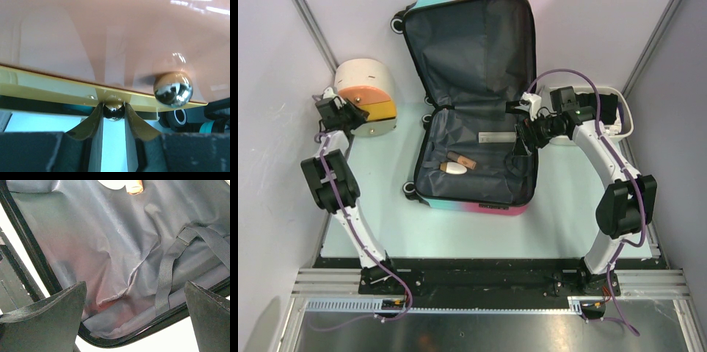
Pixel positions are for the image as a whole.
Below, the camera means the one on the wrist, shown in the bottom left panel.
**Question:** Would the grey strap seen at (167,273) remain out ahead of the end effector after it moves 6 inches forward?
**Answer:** No.

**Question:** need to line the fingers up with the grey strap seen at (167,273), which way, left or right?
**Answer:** Right.

